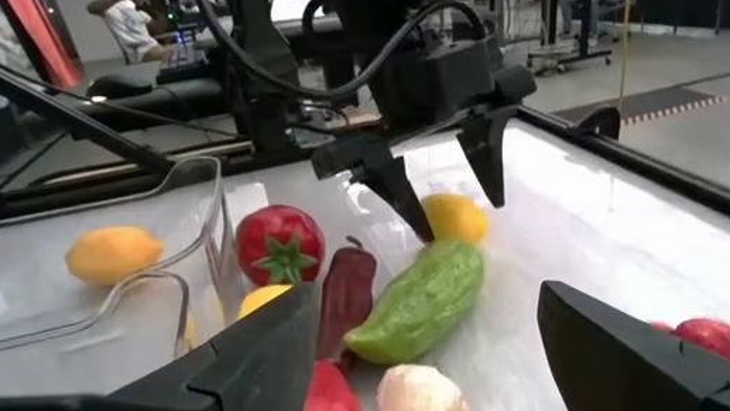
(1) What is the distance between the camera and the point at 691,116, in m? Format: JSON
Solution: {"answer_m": 2.771}
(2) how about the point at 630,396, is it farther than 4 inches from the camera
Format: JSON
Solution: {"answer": false}
